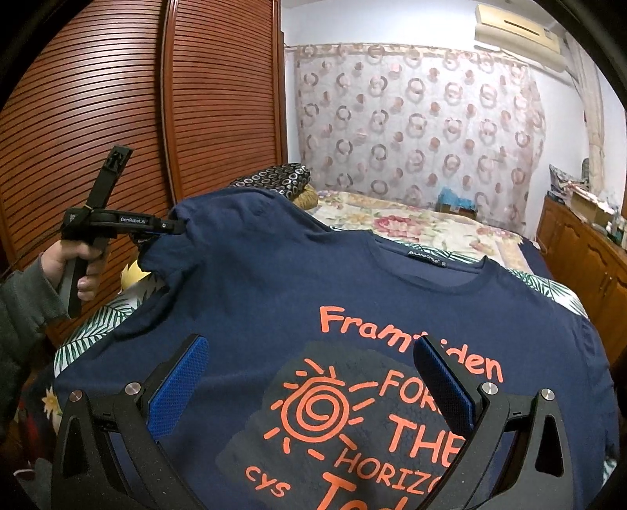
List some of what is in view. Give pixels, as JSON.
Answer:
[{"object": "brown slatted wooden wardrobe doors", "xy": [118, 117]}, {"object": "white-and-green leaf-print bed sheet", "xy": [98, 326]}]

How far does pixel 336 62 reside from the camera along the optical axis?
5.283 ft

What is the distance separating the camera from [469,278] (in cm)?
32.5

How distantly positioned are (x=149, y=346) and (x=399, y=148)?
213.9 centimetres

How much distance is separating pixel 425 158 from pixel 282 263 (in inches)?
75.94

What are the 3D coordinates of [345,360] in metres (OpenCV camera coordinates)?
(0.032, 0.092, 0.232)

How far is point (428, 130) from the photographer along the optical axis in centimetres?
162.8

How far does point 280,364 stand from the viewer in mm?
229

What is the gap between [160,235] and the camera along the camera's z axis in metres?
0.33

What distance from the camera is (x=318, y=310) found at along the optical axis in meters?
0.29

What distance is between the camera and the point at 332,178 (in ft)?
7.38

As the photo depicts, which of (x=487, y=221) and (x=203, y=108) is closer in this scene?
(x=203, y=108)

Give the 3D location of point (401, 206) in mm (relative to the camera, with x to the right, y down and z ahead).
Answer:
(544, -374, 1421)

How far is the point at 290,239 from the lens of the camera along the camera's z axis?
1.352 feet

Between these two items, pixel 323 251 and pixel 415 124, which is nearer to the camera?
pixel 323 251

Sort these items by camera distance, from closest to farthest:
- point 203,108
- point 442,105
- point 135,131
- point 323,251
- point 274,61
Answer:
point 323,251
point 135,131
point 203,108
point 274,61
point 442,105

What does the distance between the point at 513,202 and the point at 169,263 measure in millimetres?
2288

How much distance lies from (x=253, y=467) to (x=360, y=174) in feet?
7.37
